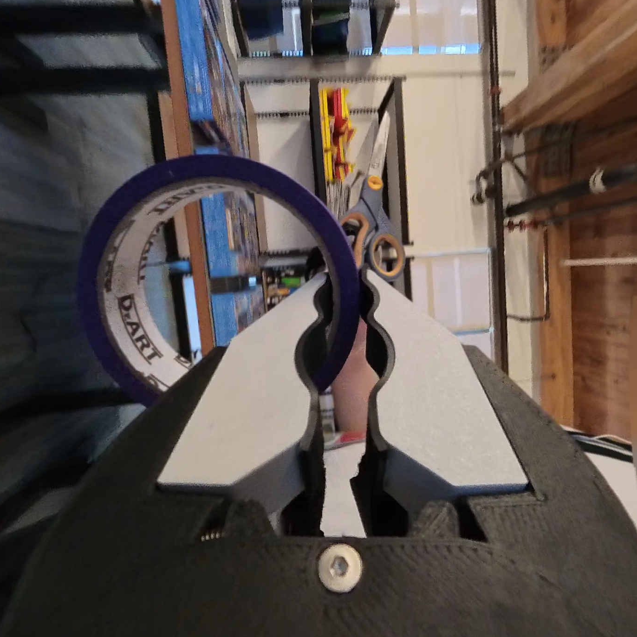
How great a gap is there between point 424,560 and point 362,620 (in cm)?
1.1

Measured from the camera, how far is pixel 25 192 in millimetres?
1424

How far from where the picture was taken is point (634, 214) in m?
2.589

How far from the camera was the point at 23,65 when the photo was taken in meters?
1.441

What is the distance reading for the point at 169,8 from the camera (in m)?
0.891

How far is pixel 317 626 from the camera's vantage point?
0.152ft

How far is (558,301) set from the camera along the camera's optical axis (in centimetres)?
336.1

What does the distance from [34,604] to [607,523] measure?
0.273 feet

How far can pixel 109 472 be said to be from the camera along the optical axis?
71 millimetres

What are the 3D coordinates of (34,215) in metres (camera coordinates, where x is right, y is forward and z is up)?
(-1.026, 1.465, 0.386)

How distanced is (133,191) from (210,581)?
0.112 meters

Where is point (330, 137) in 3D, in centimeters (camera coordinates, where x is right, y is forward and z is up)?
(11.1, 276.0, 136.4)

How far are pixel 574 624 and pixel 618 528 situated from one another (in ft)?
0.065

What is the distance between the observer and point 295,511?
227 mm

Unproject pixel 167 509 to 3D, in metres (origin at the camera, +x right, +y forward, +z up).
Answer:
(-0.024, 0.065, -0.031)

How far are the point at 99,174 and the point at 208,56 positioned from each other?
1.271m

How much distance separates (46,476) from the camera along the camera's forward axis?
55.29 inches
